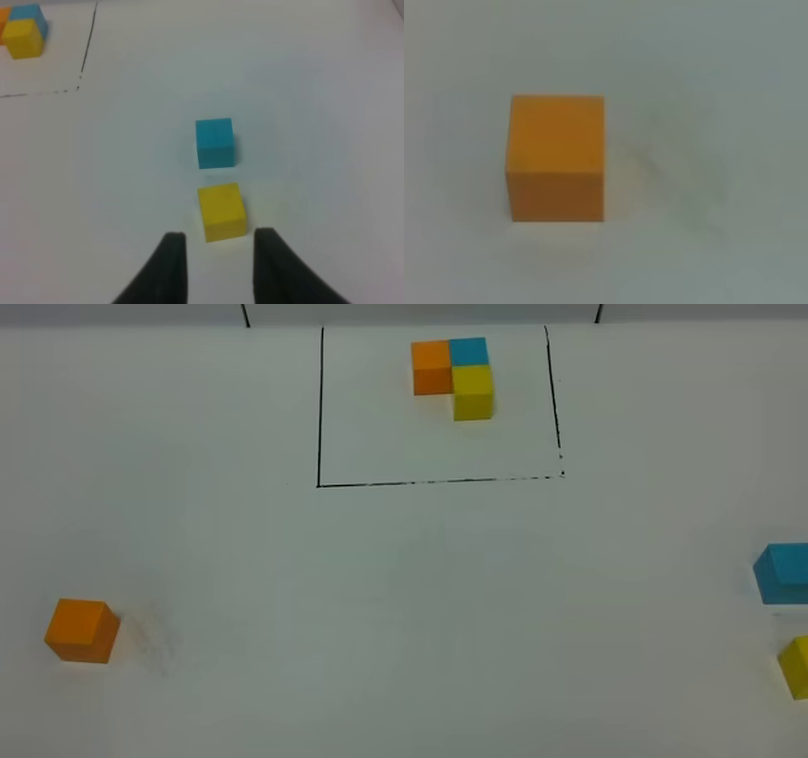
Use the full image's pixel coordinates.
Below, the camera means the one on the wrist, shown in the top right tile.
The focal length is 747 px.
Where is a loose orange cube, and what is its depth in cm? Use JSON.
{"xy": [558, 157], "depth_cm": 32.3}
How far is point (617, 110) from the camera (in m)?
0.392
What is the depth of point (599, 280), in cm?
33.8
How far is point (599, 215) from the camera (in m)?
0.346
